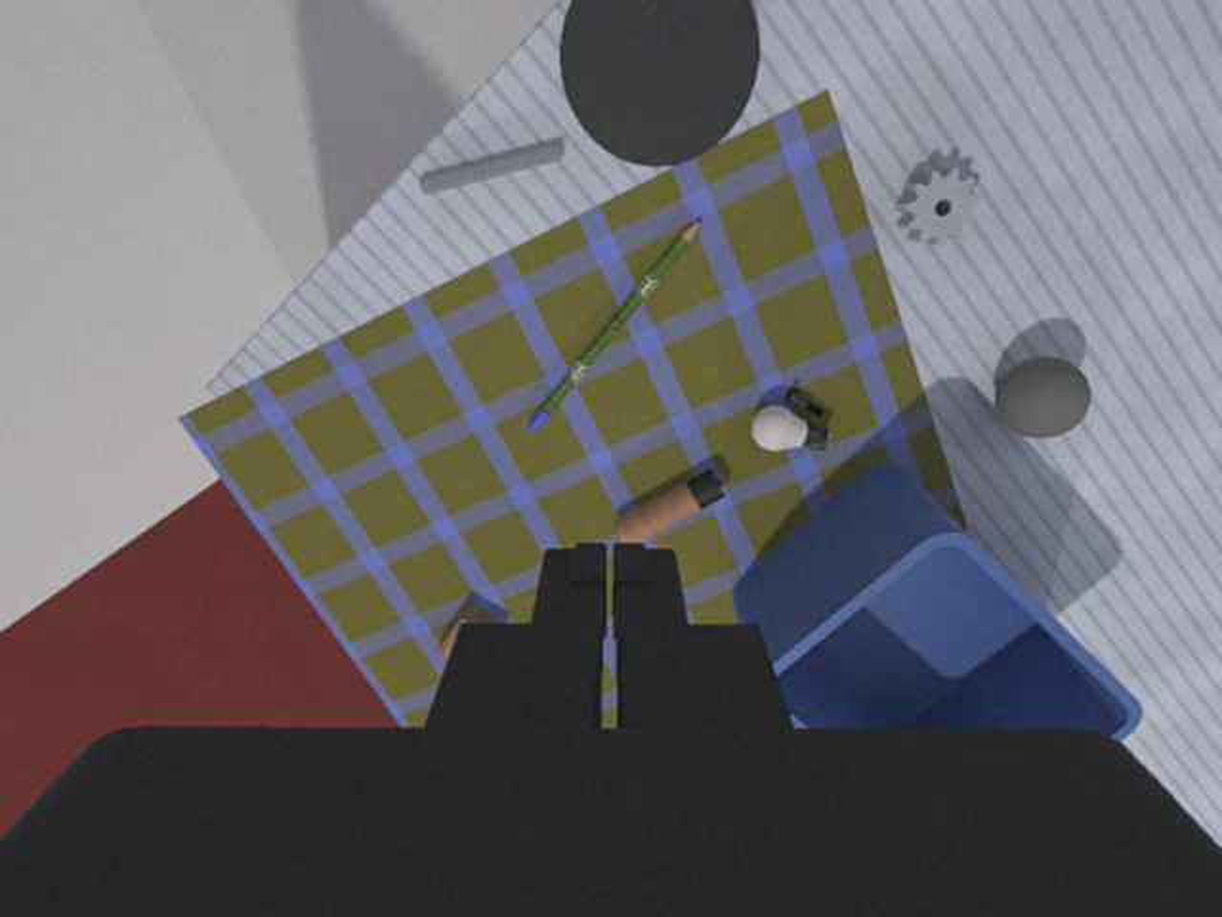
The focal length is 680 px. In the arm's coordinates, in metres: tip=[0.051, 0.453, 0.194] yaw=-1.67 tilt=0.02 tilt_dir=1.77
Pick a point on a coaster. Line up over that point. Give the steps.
Coaster: at (659, 73)
Where the gripper would land: (618, 341)
Offset right in the image ~ 0.018 m
Offset up in the image ~ 0.127 m
Image right, in the arm's axes = (cos(yaw), sin(yaw)) = (cos(-1.67), sin(-1.67)) = (-0.099, -0.995)
Image up, in the arm's axes = (-sin(yaw), cos(yaw)) = (0.995, -0.099)
Move = offset right * image right + offset up * image up = 0.018 * (-0.099, -0.995) + 0.127 * (0.995, -0.099) = (0.125, -0.030) m
Target = tip + move = (0.051, 0.453) + (0.125, -0.030) = (0.176, 0.423) m
Distance to move = sqrt(0.125**2 + (-0.030)**2) = 0.129 m
Lined up before the move (within 0.02 m)? 0.129 >= 0.02, so no
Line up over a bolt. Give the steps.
Bolt: at (802, 402)
Where the gripper would land: (618, 341)
Offset right in the image ~ 0.102 m
Offset up in the image ~ -0.031 m
Image right, in the arm's axes = (cos(yaw), sin(yaw)) = (cos(-1.67), sin(-1.67)) = (-0.099, -0.995)
Image up, in the arm's axes = (-sin(yaw), cos(yaw)) = (0.995, -0.099)
Move = offset right * image right + offset up * image up = 0.102 * (-0.099, -0.995) + (-0.031) * (0.995, -0.099) = (-0.041, -0.098) m
Target = tip + move = (0.051, 0.453) + (-0.041, -0.098) = (0.010, 0.355) m
Distance to move = sqrt((-0.041)**2 + (-0.098)**2) = 0.106 m
Lined up before the move (within 0.02 m)? 0.106 >= 0.02, so no
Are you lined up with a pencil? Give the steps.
Pencil: at (613, 327)
Where the gripper would land: (618, 341)
Offset right in the image ~ -0.003 m
Offset up in the image ~ 0.009 m
Image right, in the arm's axes = (cos(yaw), sin(yaw)) = (cos(-1.67), sin(-1.67)) = (-0.099, -0.995)
Image up, in the arm's axes = (-sin(yaw), cos(yaw)) = (0.995, -0.099)
Move = offset right * image right + offset up * image up = -0.003 * (-0.099, -0.995) + 0.009 * (0.995, -0.099) = (0.009, 0.002) m
Target = tip + move = (0.051, 0.453) + (0.009, 0.002) = (0.060, 0.455) m
Distance to move = sqrt(0.009**2 + 0.002**2) = 0.009 m
Lined up (within 0.02 m)? 0.009 < 0.02, so yes
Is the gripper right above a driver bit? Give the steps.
Driver bit: at (491, 169)
Where the gripper would land: (618, 341)
Offset right in the image ~ -0.063 m
Offset up in the image ~ 0.086 m
Image right, in the arm's axes = (cos(yaw), sin(yaw)) = (cos(-1.67), sin(-1.67)) = (-0.099, -0.995)
Image up, in the arm's axes = (-sin(yaw), cos(yaw)) = (0.995, -0.099)
Move = offset right * image right + offset up * image up = -0.063 * (-0.099, -0.995) + 0.086 * (0.995, -0.099) = (0.092, 0.054) m
Target = tip + move = (0.051, 0.453) + (0.092, 0.054) = (0.143, 0.507) m
Distance to move = sqrt(0.092**2 + 0.054**2) = 0.107 m
Lined up (within 0.02 m)? 0.107 >= 0.02, so no
